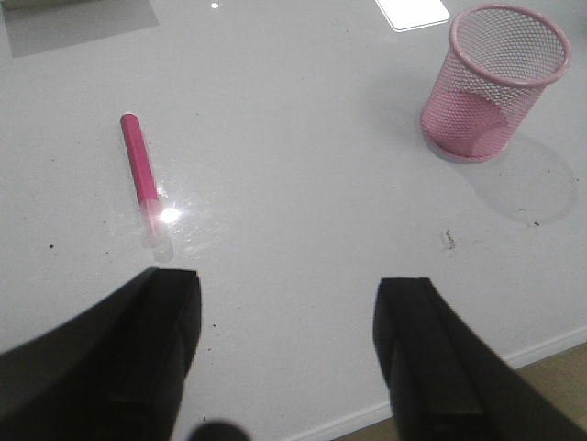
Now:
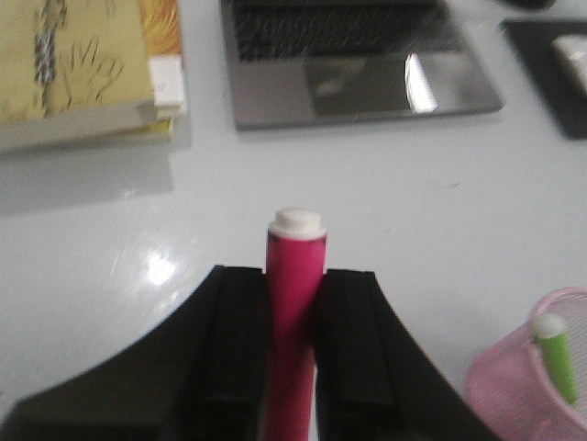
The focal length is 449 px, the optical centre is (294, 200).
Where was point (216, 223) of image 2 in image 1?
[203, 40]
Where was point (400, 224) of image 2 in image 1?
[360, 23]
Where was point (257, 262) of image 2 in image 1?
[242, 63]
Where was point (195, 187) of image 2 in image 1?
[181, 17]
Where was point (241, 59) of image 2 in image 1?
out of view
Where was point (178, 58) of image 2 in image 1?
out of view
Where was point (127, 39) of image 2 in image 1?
out of view
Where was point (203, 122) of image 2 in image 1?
out of view
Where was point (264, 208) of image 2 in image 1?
[242, 25]
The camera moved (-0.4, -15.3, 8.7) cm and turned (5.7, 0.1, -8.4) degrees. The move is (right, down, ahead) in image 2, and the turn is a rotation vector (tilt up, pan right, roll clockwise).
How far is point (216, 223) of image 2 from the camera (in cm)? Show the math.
In image 1: (203, 40)
Lens distortion: small
Corrected for the turn = (203, 40) rotated by (-5.7, -0.1, 8.4) degrees = (225, 77)
Disparity in y = 77 - 223 = -146 px
Pixels from centre = 77 - 200 = -123 px
Depth = (focal length * move down - pixels from centre * move ahead) / disparity = (449 * (-15.3) - (-123) * 8.7) / (-146) = (-6869.7 - (-1070.1)) / (-146) = -5799.6 / (-146) = 39.7 cm
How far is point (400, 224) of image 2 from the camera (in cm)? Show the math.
In image 1: (360, 23)
Lens distortion: small
Corrected for the turn = (360, 23) rotated by (-5.7, -0.1, 8.4) degrees = (378, 84)
Disparity in y = 84 - 224 = -140 px
Pixels from centre = 84 - 200 = -116 px
Depth = (focal length * move down - pixels from centre * move ahead) / disparity = (449 * (-15.3) - (-116) * 8.7) / (-140) = (-6869.7 - (-1009.2)) / (-140) = -5860.5 / (-140) = 41.9 cm
